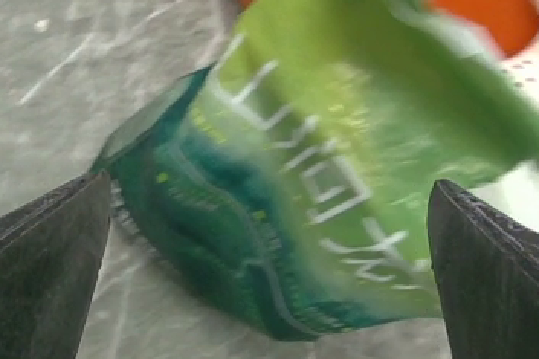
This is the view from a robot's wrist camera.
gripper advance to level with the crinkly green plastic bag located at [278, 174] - 3.3 in.
